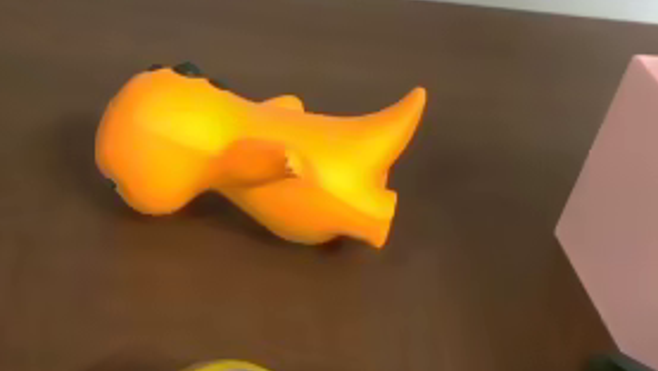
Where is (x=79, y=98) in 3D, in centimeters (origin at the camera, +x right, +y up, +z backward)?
(-14.5, 5.0, -43.1)

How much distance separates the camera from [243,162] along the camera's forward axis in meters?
0.33

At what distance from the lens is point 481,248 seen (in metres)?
0.39

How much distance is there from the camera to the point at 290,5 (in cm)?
58.0

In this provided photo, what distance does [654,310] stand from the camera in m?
0.33

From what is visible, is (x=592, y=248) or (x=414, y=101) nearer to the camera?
(x=414, y=101)

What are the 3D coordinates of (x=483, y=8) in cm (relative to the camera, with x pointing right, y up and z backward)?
(12.1, 14.2, -63.1)

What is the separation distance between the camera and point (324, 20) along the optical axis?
569 millimetres

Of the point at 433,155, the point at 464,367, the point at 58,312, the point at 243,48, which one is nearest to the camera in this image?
the point at 58,312

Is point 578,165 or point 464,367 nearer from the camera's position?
point 464,367

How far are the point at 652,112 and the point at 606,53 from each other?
28.6 cm

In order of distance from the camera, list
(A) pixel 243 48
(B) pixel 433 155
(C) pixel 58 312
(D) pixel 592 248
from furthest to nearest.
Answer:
(A) pixel 243 48 > (B) pixel 433 155 > (D) pixel 592 248 > (C) pixel 58 312

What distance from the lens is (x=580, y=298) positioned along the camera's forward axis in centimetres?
37.6

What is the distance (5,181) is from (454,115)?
0.881ft

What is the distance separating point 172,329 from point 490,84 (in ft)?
0.99

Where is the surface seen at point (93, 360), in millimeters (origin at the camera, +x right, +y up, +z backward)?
(-90, -67, -292)

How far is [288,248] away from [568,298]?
12.9 centimetres

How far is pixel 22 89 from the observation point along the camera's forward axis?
1.410ft

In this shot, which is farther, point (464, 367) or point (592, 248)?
point (592, 248)

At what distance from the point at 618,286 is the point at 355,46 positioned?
0.26 meters

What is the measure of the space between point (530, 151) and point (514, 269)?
110 mm

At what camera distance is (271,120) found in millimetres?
342

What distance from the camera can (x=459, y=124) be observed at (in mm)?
481
